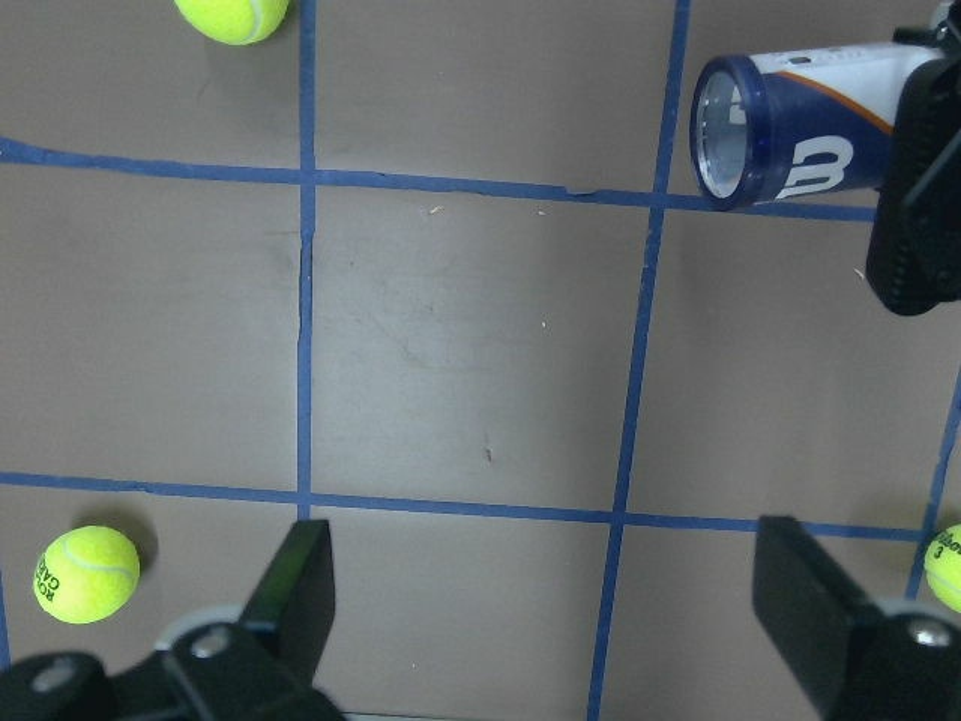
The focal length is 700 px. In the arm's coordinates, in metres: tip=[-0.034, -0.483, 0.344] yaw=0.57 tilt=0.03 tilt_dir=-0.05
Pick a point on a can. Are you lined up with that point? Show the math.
Can: pixel (792, 123)
Where the gripper would land: (509, 304)
Offset right in the image: about 0.110 m
Offset up in the image: about 0.102 m
Image right, in the arm's axes = (cos(yaw), sin(yaw)) = (cos(0.57), sin(0.57)) = (0.842, 0.540)
Image up, in the arm's axes = (-sin(yaw), cos(yaw)) = (-0.540, 0.842)
Move = offset right * image right + offset up * image up = 0.110 * (0.842, 0.540) + 0.102 * (-0.540, 0.842) = (0.038, 0.145) m
Goal = tip + move = (-0.034, -0.483) + (0.038, 0.145) = (0.004, -0.338) m
Length of the move = sqrt(0.038^2 + 0.145^2) = 0.150 m
Lined up (within 0.02 m)? 0.150 >= 0.02, so no
